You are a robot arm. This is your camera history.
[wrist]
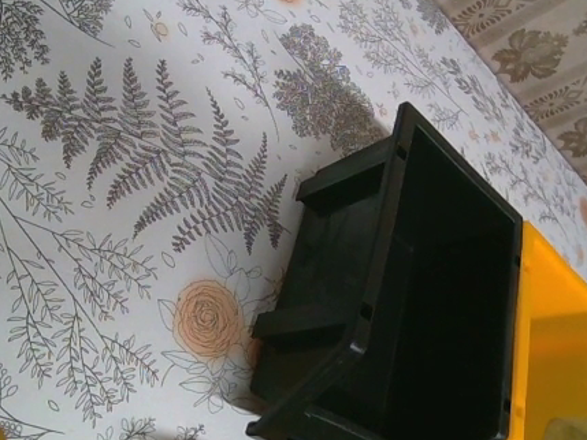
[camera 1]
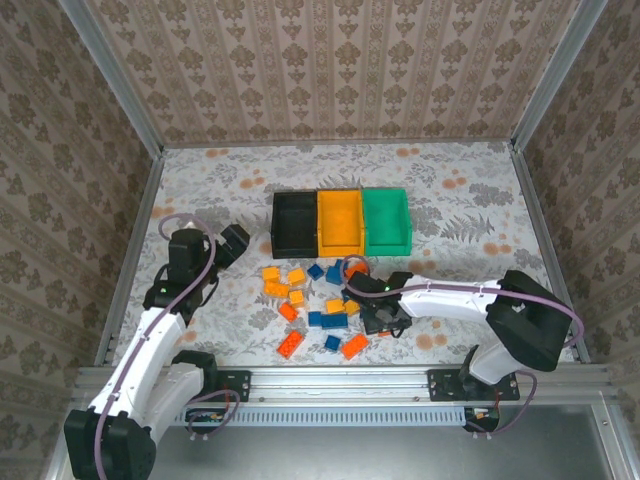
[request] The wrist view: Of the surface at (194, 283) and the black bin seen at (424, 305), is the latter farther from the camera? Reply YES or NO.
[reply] YES.
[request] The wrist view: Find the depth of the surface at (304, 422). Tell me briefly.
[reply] Roughly 23.2 cm from the viewpoint.
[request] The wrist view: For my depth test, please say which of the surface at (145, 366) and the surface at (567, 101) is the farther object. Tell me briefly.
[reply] The surface at (567, 101) lies farther out.
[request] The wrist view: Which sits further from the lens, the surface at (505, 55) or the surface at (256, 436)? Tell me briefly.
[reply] The surface at (505, 55) is more distant.
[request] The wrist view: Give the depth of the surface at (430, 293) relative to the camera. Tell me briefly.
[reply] Approximately 35.3 cm.
